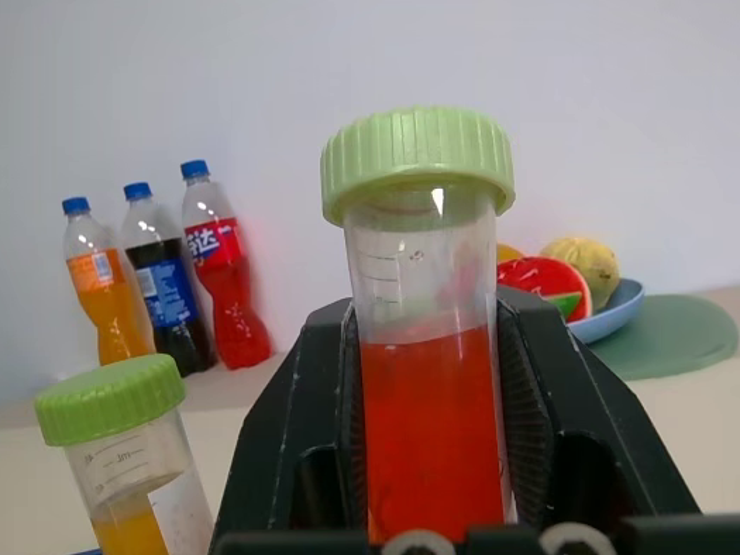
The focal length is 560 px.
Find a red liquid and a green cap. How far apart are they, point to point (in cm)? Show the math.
Red liquid: at (433, 459), depth ≈ 8.7 cm
Green cap: at (417, 142), depth ≈ 7.6 cm
Gap across the image ≈ 4.6 cm
Depth gap = 8.7 − 7.6 = 1.1 cm
Distance = √(gap across the image² + depth gap²) = √(4.6² + 1.1²) = 4.7 cm
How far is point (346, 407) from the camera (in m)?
0.07
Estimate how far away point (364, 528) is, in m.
0.07
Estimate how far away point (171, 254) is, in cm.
68.5
